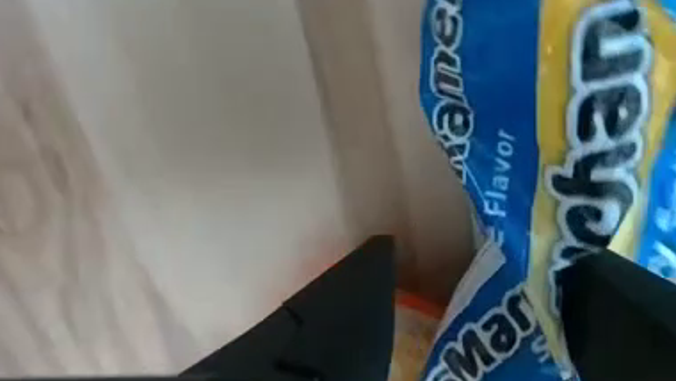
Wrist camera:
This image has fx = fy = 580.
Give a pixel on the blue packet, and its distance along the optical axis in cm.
x=598, y=104, 8.2 centimeters
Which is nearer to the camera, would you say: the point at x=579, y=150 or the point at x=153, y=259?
the point at x=579, y=150
